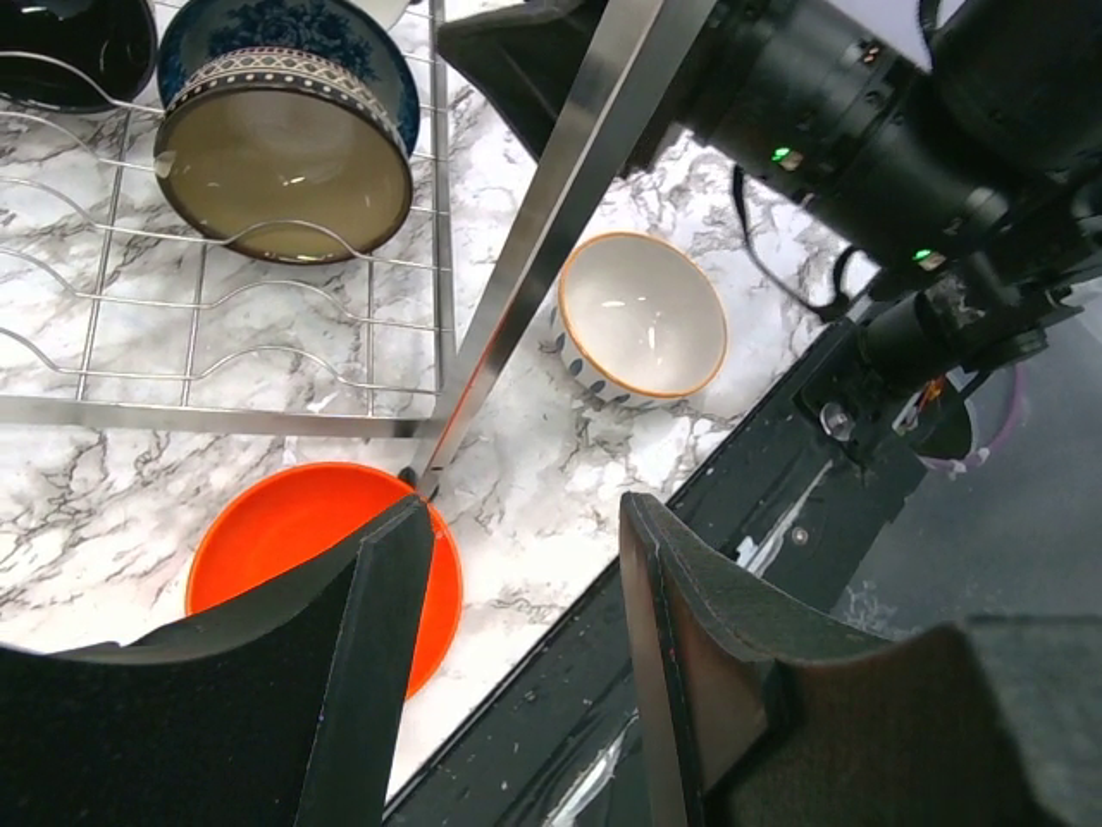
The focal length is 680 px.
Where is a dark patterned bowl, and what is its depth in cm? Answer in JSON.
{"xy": [278, 147], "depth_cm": 32.4}
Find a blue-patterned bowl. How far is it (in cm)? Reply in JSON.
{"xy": [209, 30], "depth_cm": 29.3}
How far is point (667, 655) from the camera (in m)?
0.092
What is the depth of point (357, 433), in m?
0.347
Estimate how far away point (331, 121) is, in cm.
30.7
